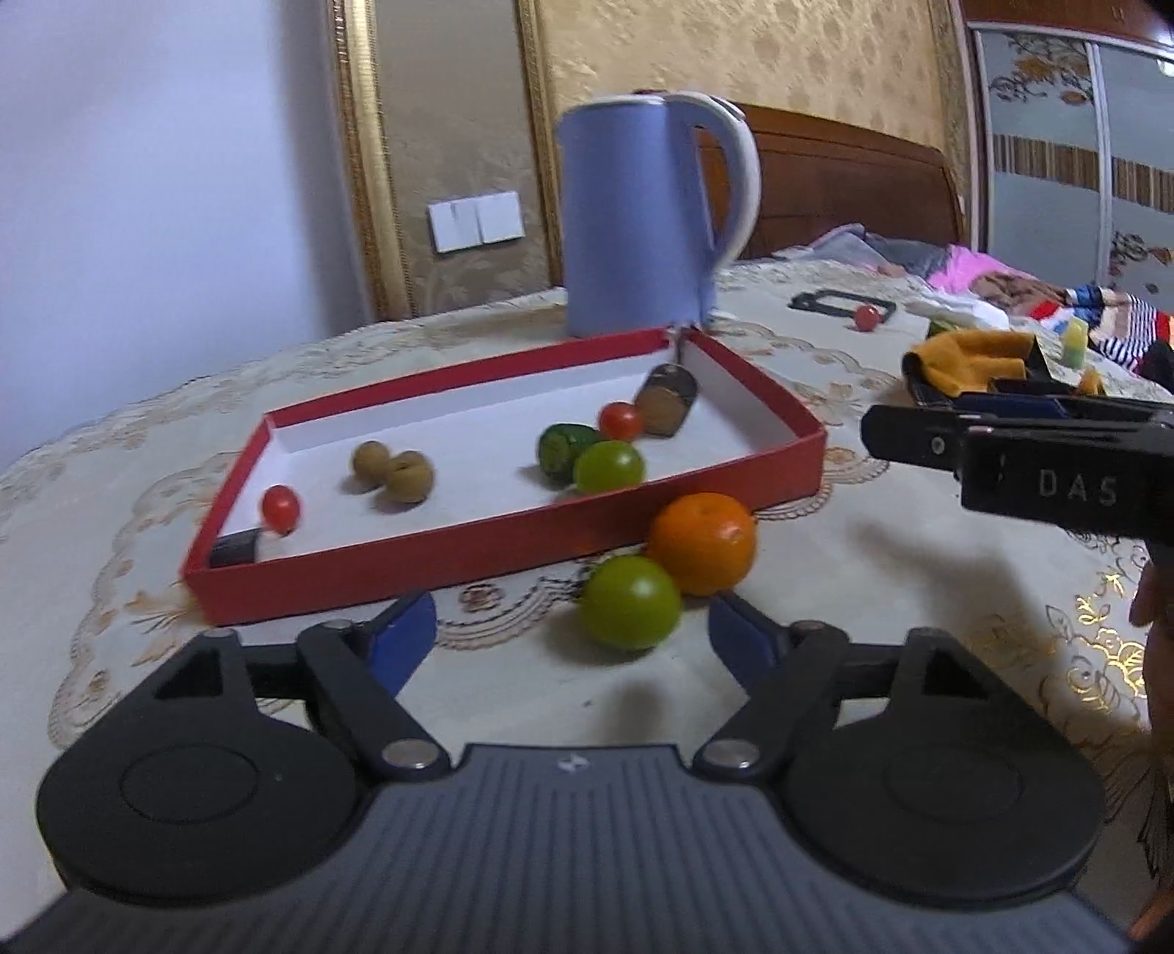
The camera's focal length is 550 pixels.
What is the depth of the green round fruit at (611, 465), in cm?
25.9
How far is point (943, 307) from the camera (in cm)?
49.8
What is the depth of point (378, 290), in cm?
85.5
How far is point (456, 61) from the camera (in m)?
0.765
